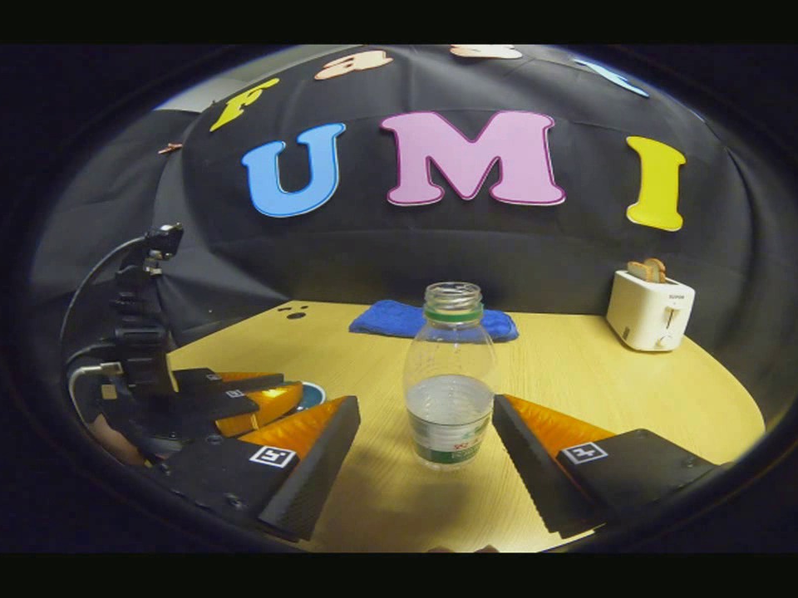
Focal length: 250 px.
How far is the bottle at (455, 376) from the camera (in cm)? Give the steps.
True span ≈ 6.1 cm
Edge pixels: (403, 376), (495, 376)
Apparent span = 495 - 403 = 92 px
Depth = focal length · true span / apparent span = 250 · 6.1 / 92 = 16.6 cm
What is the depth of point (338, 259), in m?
0.600
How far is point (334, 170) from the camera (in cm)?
44.9
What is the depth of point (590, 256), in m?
0.464
